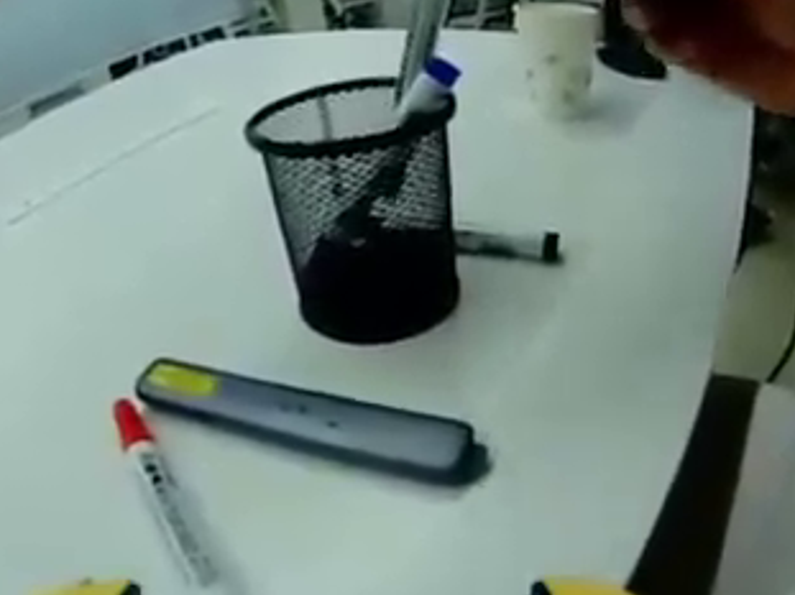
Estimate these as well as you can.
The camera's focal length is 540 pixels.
Stitching this image onto the right end of a panorama, would the red-capped marker located at (180, 522) sit nearer the stitch line than the far edge? Format: JSON
Answer: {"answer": "yes"}
If the paper cup were pushed to the right in the image, would it end up nearer the photo's centre? Format: JSON
Answer: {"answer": "no"}
If the arm picks up objects in order from the left of the image to the right, which does it grab first, the paper cup or the flat dark laser pointer? Format: JSON
Answer: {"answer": "the flat dark laser pointer"}
To slide the red-capped marker located at (180, 522) away from the grey marker located at (420, 29), which way do I push it, left or right, from the camera's view? Format: JSON
Answer: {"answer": "left"}
In a Ken Burns effect going from the flat dark laser pointer to the blue-capped marker located at (438, 80), does the view drift right or left? Format: JSON
Answer: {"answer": "right"}
